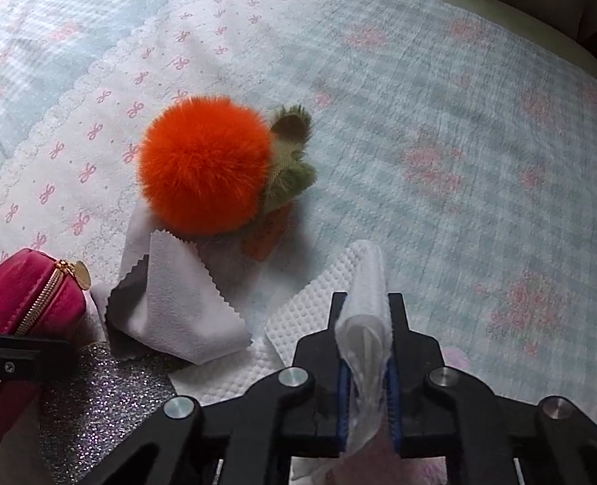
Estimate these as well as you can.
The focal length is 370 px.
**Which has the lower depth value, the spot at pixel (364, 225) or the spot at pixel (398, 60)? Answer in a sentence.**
Of the spot at pixel (398, 60) and the spot at pixel (364, 225), the one nearer the lens is the spot at pixel (364, 225).

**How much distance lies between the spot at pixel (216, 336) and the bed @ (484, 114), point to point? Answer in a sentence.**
The spot at pixel (216, 336) and the bed @ (484, 114) sit about 25.5cm from each other.

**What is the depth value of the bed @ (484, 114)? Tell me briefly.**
The distance between the lens and the bed @ (484, 114) is 25.7cm.

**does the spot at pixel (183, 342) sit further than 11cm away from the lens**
yes

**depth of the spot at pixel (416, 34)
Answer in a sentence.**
The camera is separated from the spot at pixel (416, 34) by 30.7cm.

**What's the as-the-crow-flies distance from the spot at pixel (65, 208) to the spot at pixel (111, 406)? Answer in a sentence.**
The segment joining the spot at pixel (65, 208) and the spot at pixel (111, 406) has a length of 14.0cm.

